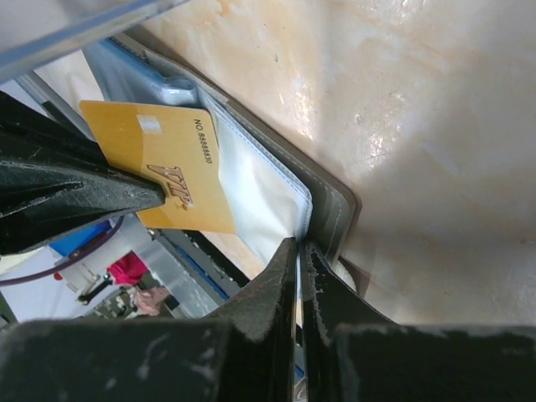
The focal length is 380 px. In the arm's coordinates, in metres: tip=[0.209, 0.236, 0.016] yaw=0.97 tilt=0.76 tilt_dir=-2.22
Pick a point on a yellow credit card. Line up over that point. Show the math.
Yellow credit card: at (155, 137)
Going straight down, the gripper lands at: (312, 234)
Offset right in the image ≈ -0.070 m
Offset up in the image ≈ 0.021 m
Image right, in the arm's axes = (cos(yaw), sin(yaw)) = (cos(0.97), sin(0.97)) = (0.565, 0.825)
Image up, in the arm's axes = (-sin(yaw), cos(yaw)) = (-0.825, 0.565)
Move = offset right × image right + offset up × image up = -0.070 × (0.565, 0.825) + 0.021 × (-0.825, 0.565) = (-0.057, -0.046) m
Target = tip + move = (0.209, 0.236) + (-0.057, -0.046) = (0.152, 0.190) m
Distance to move = √((-0.057)² + (-0.046)²) = 0.073 m
Lined up to begin with (within 0.02 m)? 0.073 ≥ 0.02, so no
